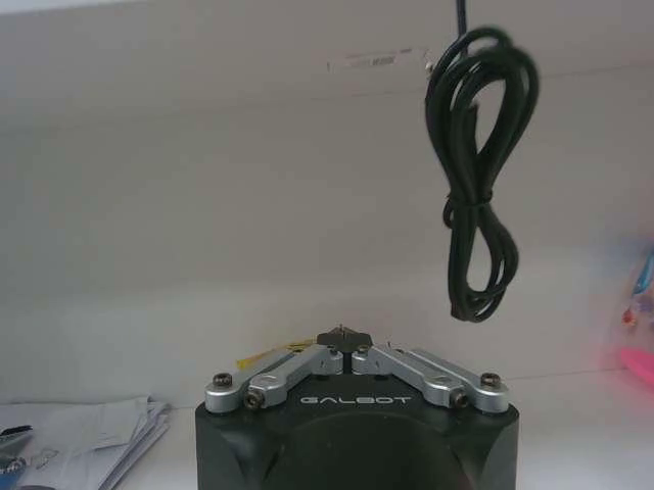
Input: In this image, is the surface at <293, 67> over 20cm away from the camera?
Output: Yes
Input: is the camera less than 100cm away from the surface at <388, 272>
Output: Yes
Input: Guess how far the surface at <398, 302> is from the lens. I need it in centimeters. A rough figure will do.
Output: 44
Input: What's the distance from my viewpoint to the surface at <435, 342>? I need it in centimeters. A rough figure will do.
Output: 45
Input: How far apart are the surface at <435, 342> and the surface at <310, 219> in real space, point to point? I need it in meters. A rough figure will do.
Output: 0.20
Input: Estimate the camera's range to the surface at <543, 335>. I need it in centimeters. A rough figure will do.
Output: 45
